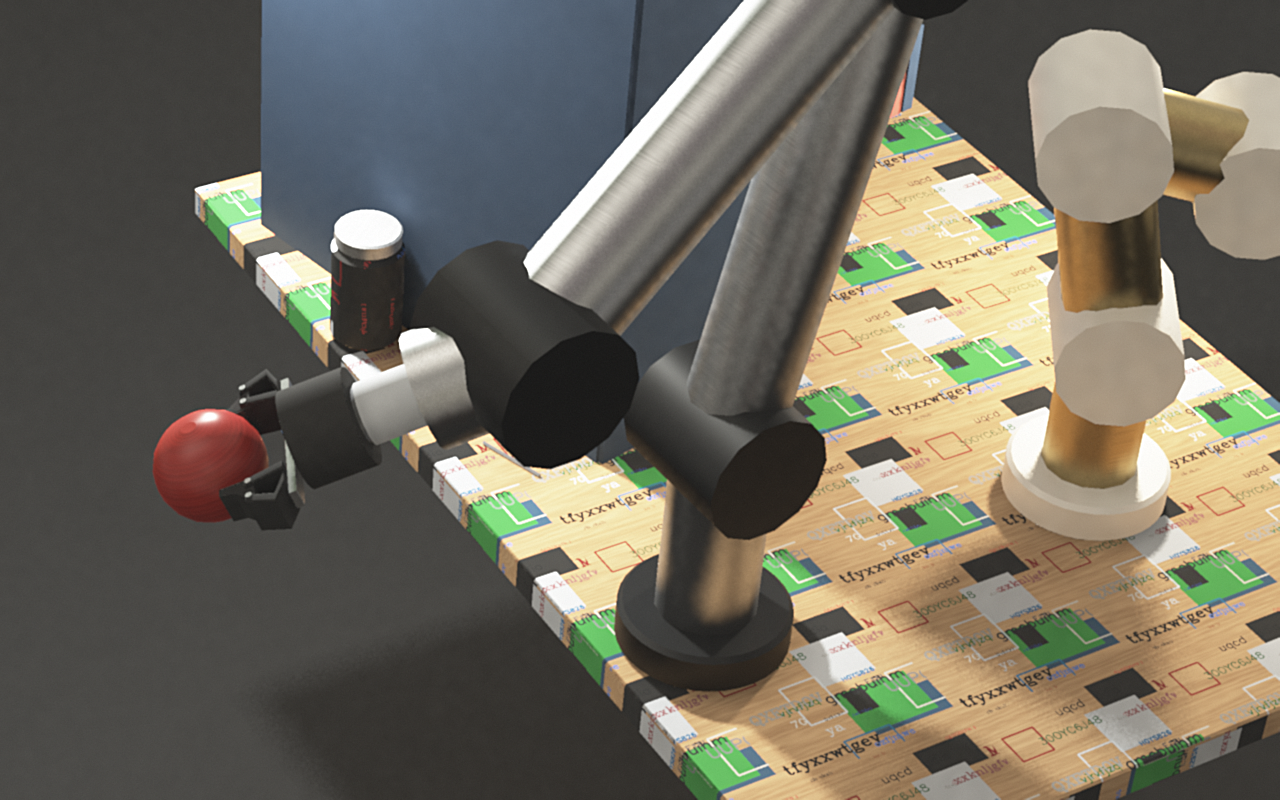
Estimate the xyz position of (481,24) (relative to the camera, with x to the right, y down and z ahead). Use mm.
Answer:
(-126, -298, 2564)

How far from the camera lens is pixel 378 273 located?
2725mm

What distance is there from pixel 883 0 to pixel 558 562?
61.8 cm

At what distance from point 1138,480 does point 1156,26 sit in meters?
2.129

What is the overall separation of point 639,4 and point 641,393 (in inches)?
11.49

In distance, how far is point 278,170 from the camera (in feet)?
9.390

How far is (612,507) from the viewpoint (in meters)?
2.634

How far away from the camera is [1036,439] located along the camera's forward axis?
2.693 meters

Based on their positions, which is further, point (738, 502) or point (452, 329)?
point (738, 502)

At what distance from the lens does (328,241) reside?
2.847m

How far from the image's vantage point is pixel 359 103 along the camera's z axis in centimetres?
273.0

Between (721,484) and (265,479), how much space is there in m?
0.397

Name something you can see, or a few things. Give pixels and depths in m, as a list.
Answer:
- jar [367, 280]: 2.727 m

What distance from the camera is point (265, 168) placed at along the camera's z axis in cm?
287.7

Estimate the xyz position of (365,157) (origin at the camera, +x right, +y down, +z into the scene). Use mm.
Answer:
(-234, -207, 2755)

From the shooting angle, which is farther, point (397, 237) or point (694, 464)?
point (397, 237)

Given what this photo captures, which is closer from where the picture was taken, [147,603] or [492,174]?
[492,174]

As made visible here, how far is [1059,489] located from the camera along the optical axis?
2.642 m
